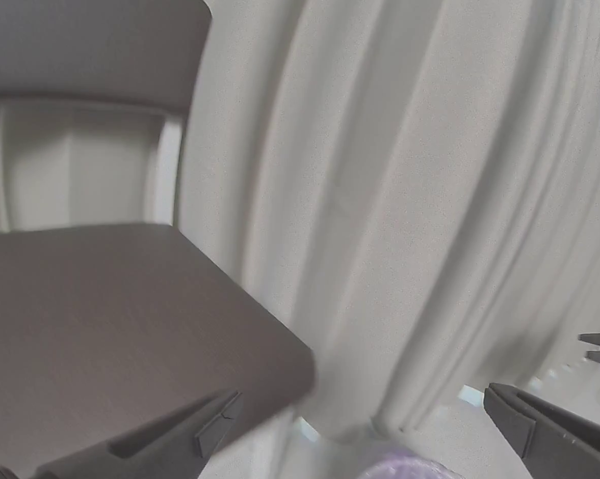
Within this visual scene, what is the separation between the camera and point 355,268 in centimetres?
44.3

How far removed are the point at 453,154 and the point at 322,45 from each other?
0.764 feet

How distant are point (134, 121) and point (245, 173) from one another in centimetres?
21.8

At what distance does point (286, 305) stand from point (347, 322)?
6.83 inches

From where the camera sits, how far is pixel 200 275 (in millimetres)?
308

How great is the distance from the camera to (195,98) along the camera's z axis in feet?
1.165

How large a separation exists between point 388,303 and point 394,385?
27.4 cm

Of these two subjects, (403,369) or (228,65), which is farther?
(403,369)

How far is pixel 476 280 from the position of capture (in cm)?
39.8

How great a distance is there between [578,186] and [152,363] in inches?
36.74

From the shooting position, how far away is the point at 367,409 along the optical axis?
46.4 cm

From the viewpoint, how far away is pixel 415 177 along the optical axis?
0.372m

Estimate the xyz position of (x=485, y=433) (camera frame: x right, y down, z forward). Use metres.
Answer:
(0.569, 0.629, 0.574)

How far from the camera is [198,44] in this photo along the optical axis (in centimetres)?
34.0

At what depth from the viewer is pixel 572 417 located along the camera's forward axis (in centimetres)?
3.4

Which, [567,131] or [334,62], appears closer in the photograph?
[334,62]

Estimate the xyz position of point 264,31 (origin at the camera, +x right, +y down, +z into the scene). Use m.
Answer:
(-0.058, -0.271, 0.301)

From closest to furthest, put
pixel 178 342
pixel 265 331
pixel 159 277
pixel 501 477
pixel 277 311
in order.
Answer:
1. pixel 178 342
2. pixel 265 331
3. pixel 159 277
4. pixel 277 311
5. pixel 501 477

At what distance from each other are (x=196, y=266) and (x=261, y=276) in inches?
4.29

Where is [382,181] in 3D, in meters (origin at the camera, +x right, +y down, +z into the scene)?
(0.126, -0.092, 0.399)

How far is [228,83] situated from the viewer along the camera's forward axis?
0.323 meters

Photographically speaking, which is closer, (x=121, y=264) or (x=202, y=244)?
(x=121, y=264)

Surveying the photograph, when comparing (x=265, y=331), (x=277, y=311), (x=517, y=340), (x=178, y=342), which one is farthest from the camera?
(x=517, y=340)
